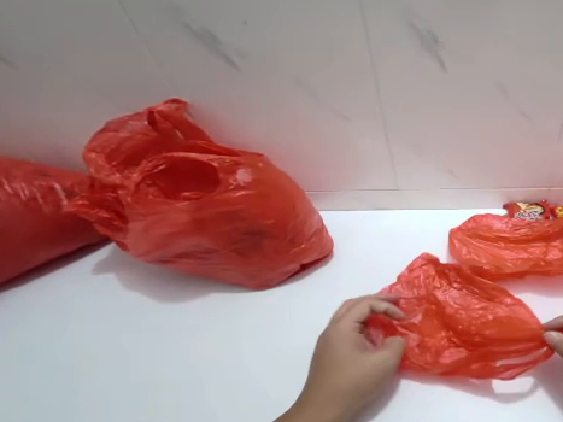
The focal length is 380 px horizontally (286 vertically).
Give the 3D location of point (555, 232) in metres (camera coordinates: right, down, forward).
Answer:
(0.359, 0.034, 0.448)

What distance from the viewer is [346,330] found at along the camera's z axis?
1.141 ft

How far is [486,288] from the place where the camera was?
1.233 feet

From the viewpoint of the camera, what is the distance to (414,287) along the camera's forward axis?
1.386ft

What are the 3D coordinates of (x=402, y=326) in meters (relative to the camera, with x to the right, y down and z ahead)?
(0.113, 0.164, 0.394)

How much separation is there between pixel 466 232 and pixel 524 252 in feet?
0.305

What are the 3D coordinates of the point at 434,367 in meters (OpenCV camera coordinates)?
(0.128, 0.199, 0.335)

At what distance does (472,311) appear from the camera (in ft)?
1.241

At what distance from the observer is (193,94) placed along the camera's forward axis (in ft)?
2.028

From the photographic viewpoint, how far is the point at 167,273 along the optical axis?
64.0 cm

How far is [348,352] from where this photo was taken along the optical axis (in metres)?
0.327

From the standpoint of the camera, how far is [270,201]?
50.2cm

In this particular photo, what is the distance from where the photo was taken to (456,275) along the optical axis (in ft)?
1.368
